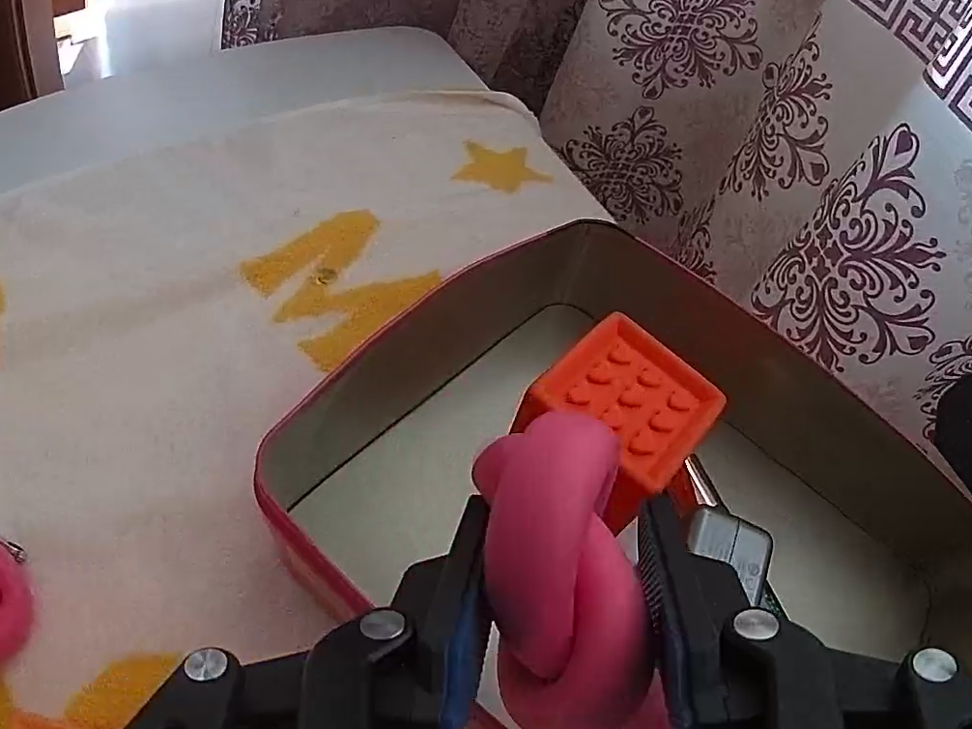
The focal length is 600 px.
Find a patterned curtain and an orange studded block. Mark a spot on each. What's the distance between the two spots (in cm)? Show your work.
Patterned curtain: pixel (805, 113), depth ≈ 32.0 cm
Orange studded block: pixel (631, 413), depth ≈ 19.7 cm
Offset in the image plane ≈ 20.7 cm
Depth offset = 32.0 − 19.7 = 12.3 cm
Straight-line distance = √(offset in the image plane² + depth offset²) = √(20.7² + 12.3²) = 24.1 cm
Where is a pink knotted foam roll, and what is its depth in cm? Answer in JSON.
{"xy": [563, 606], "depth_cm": 8.7}
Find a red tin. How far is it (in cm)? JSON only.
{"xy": [370, 345], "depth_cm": 17.7}
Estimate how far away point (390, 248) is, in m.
0.280
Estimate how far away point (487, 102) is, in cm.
38.7
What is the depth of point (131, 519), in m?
0.168
